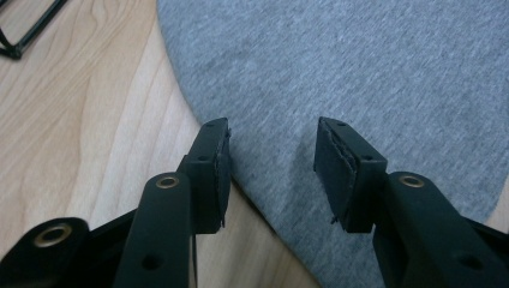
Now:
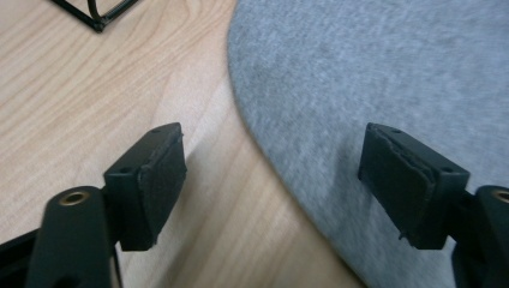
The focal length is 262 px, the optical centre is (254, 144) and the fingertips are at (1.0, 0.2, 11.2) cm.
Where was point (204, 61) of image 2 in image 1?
[118, 59]
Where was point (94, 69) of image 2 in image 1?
[19, 92]
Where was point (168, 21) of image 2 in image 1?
[79, 33]
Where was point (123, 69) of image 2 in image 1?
[46, 85]
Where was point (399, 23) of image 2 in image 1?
out of view
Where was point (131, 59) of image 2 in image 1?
[52, 75]
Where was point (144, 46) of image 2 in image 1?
[62, 60]
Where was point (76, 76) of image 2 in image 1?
[4, 102]
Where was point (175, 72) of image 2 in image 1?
[94, 75]
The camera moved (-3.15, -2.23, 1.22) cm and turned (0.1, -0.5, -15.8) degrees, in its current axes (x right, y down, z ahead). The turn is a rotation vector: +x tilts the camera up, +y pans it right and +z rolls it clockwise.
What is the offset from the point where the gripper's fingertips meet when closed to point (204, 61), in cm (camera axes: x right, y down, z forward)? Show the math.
Same point in image 1: (118, 59)
Lens distortion: small
Corrected for the turn = (118, 59) rotated by (-0.1, 0.5, 15.8) degrees = (149, 27)
Disparity in x = 149 - 204 = -55 px
Pixels from centre = 149 - 254 = -105 px
Depth = (focal length × move right - pixels from centre × move ahead) / disparity = (262 × (-3.15) - (-105) × 1.22) / (-55) = (-825.3 - (-128.1)) / (-55) = -697.2 / (-55) = 12.7 cm
Right of the camera = (x - centre x) × depth / focal length = (204 - 254) × 12.7 / 262 = -2.4 cm
Down from the camera = (y - centre y) × depth / focal length = (61 - 144) × 12.7 / 262 = -4.0 cm
From the fingertips = (right, down, depth) - fingertips = (-2.4, -4.0, 12.7) - (1.0, 0.2, 11.2) = (-3.4, -4.2, 1.5) cm
If I closed now, would that point be between the fingertips? no
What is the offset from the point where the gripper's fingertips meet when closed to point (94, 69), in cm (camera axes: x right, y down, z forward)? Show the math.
Same point in image 1: (19, 92)
Lens distortion: small
Corrected for the turn = (19, 92) rotated by (-0.1, 0.5, 15.8) degrees = (46, 32)
Disparity in x = 46 - 94 = -48 px
Pixels from centre = 46 - 254 = -208 px
Depth = (focal length × move right - pixels from centre × move ahead) / disparity = (262 × (-3.15) - (-208) × 1.22) / (-48) = (-825.3 - (-253.76)) / (-48) = -571.54 / (-48) = 11.9 cm
Right of the camera ≈ -7.4 cm
Down from the camera ≈ -3.5 cm
From the fingertips = (right, down, depth) - fingertips = (-7.4, -3.5, 11.9) - (1.0, 0.2, 11.2) = (-8.4, -3.7, 0.7) cm
If I closed now, would that point be between the fingertips? no
